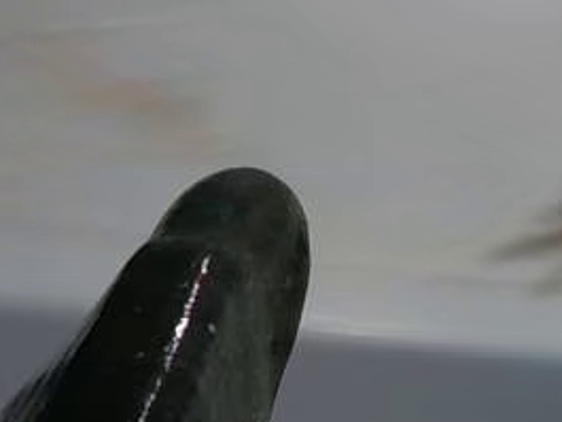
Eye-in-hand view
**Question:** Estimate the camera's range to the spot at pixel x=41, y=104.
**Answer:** 343 millimetres

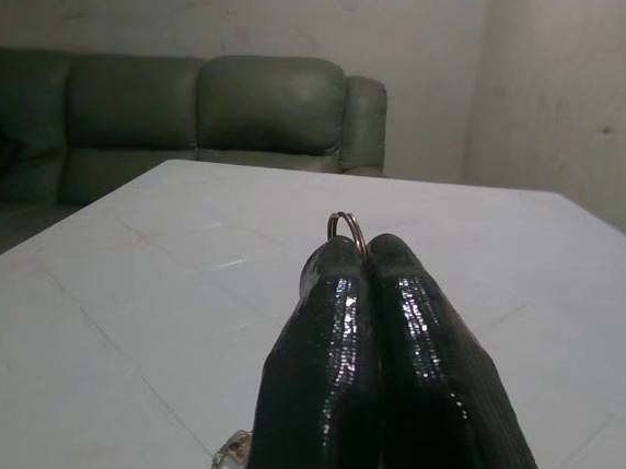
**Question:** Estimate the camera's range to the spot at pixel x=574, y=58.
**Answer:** 947 millimetres

